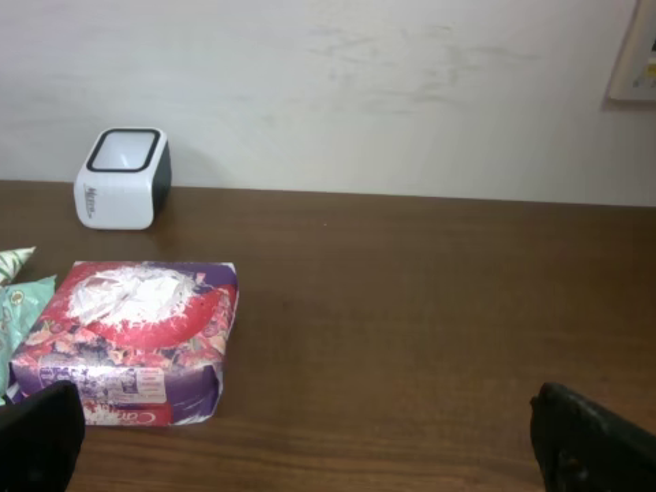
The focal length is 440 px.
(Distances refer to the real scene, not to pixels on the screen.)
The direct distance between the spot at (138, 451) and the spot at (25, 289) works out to 6 inches.
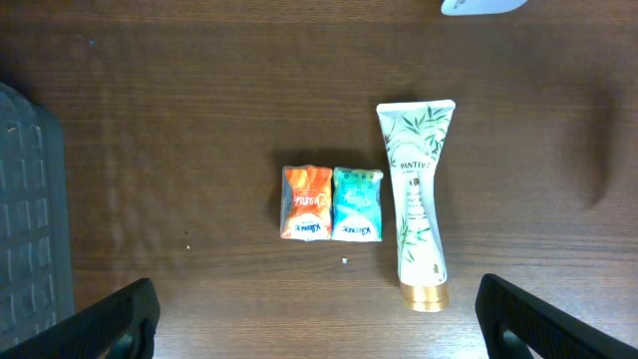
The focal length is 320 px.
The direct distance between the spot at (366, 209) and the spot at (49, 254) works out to 12 inches.
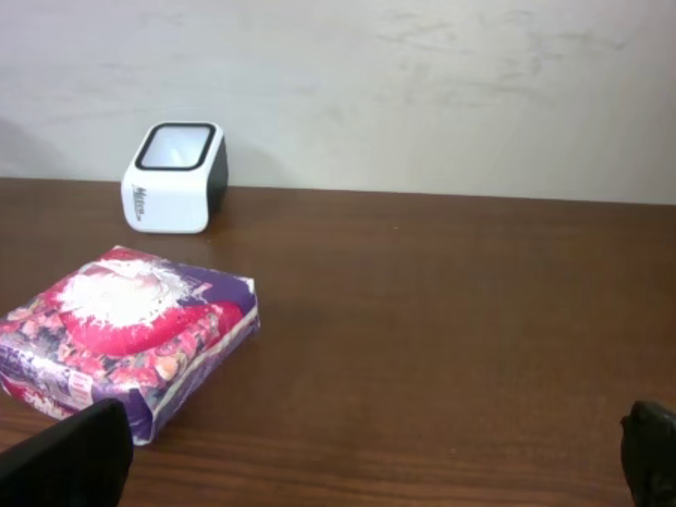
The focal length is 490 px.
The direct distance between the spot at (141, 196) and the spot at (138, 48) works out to 8 inches.
